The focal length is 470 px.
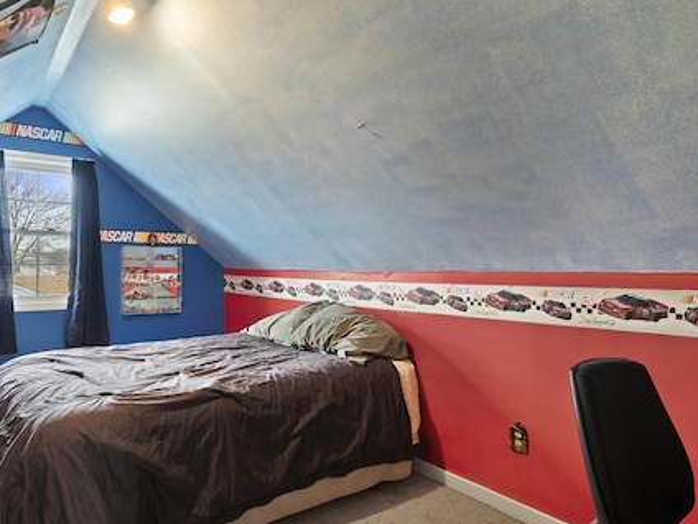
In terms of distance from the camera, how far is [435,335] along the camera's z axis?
2.91m

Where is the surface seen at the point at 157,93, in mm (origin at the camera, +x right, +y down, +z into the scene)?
(-1161, -1016, 2734)

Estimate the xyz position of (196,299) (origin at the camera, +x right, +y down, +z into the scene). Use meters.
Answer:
(-1.59, 0.39, 4.72)

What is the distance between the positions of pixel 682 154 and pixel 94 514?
232cm

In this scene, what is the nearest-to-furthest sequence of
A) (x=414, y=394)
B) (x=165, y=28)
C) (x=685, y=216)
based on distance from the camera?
(x=685, y=216) < (x=165, y=28) < (x=414, y=394)

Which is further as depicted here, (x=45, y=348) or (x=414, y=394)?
(x=45, y=348)

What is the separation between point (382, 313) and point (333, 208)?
2.75ft

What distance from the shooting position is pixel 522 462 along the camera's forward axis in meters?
2.51

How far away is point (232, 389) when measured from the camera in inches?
84.4

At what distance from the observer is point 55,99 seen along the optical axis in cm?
353

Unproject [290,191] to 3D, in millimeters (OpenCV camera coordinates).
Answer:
(-378, -436, 2940)

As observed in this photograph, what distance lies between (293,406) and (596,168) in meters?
1.62

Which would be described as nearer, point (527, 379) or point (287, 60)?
point (287, 60)

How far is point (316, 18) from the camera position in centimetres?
180

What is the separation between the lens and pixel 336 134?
2300 mm

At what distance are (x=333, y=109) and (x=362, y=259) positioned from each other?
1266 mm

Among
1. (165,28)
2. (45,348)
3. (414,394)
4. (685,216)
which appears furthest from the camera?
(45,348)

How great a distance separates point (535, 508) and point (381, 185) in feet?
5.85

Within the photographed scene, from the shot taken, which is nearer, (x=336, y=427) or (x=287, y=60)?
(x=287, y=60)

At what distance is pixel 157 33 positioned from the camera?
90.1 inches

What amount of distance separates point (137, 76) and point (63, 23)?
449 millimetres

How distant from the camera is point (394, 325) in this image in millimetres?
3160

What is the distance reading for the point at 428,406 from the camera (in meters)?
2.93
